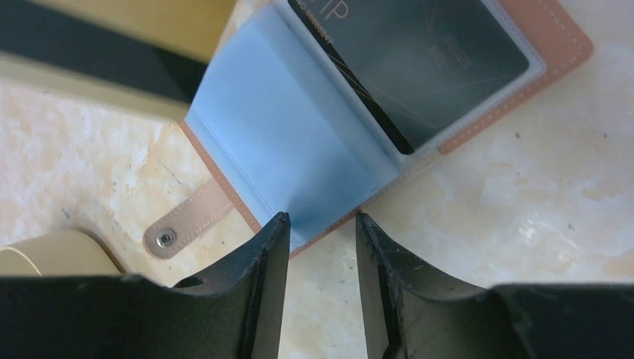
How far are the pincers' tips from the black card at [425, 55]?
Around 0.081 m, I'd say.
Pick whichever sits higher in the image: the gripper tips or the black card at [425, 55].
In the image, the black card at [425, 55] appears higher than the gripper tips.
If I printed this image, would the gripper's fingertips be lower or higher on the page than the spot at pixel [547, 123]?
The gripper's fingertips are lower in the image.
